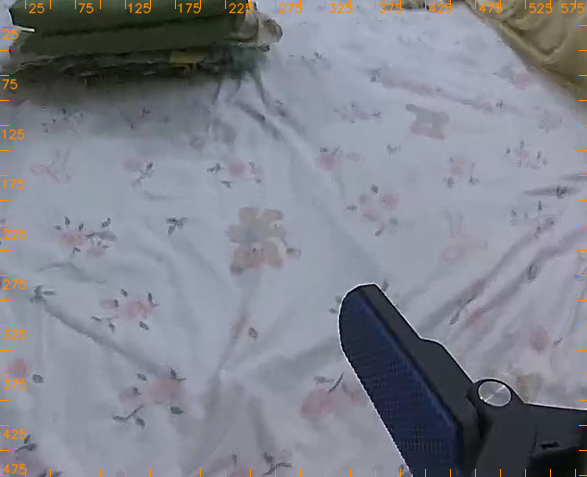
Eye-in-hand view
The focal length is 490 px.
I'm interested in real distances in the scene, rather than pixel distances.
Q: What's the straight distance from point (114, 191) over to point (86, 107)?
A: roughly 15.9 centimetres
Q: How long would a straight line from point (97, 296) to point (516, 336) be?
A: Estimated: 32.1 centimetres.
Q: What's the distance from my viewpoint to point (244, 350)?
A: Roughly 33.5 centimetres from the viewpoint.
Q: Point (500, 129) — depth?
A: It's roughly 53.9 centimetres from the lens.
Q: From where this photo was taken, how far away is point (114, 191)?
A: Point (114, 191) sits about 43.4 centimetres away.
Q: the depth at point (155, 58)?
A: About 53.7 centimetres.
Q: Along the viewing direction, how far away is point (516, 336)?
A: 34.7 centimetres or so.
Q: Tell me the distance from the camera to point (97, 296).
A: 34.9 centimetres or so.
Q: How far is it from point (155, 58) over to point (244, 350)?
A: Approximately 37.5 centimetres.
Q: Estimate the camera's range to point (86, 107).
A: It's roughly 52.2 centimetres from the lens.
